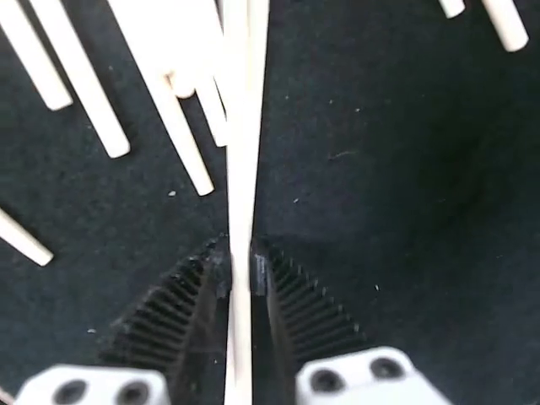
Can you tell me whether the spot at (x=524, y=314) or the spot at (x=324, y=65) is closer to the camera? The spot at (x=324, y=65) is closer to the camera.
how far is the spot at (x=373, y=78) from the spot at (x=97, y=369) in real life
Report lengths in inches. Approximately 3.9 inches.
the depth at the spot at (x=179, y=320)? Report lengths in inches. The depth is 3.7 inches.
